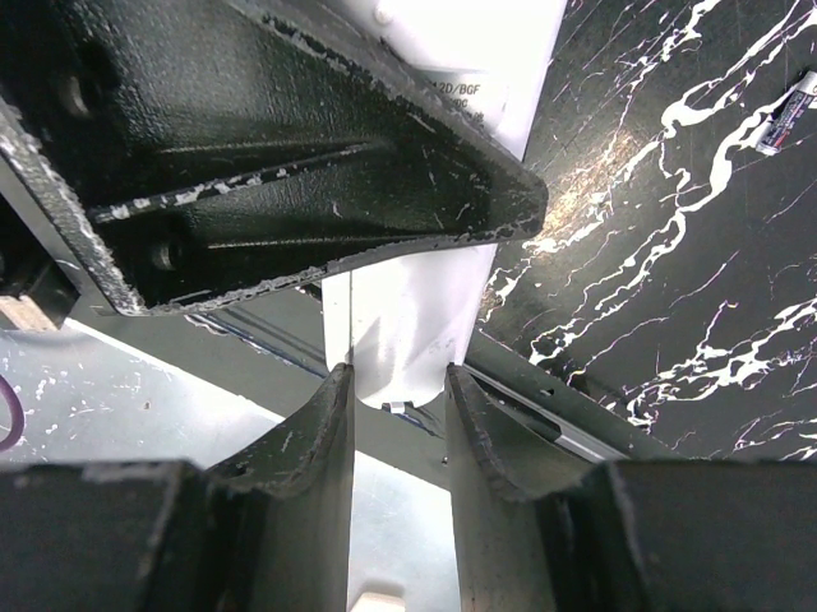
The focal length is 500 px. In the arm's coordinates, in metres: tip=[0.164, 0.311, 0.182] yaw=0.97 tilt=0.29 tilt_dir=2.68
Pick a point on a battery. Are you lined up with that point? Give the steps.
Battery: pixel (772, 147)
Where the gripper would land: (408, 368)
Gap right in the image ≈ 0.192 m
Gap up in the image ≈ 0.022 m
Image right, in the arm's axes = (cos(yaw), sin(yaw)) = (cos(0.97), sin(0.97)) = (0.565, 0.825)
Image up, in the arm's axes = (-sin(yaw), cos(yaw)) = (-0.825, 0.565)
Move = gap right · image right + gap up · image up = 0.192 · (0.565, 0.825) + 0.022 · (-0.825, 0.565) = (0.090, 0.171) m
Goal = tip + move = (0.164, 0.311) + (0.090, 0.171) = (0.254, 0.482) m
Length of the move = √(0.090² + 0.171²) = 0.193 m
Lined up (within 0.02 m)? 0.193 ≥ 0.02, so no
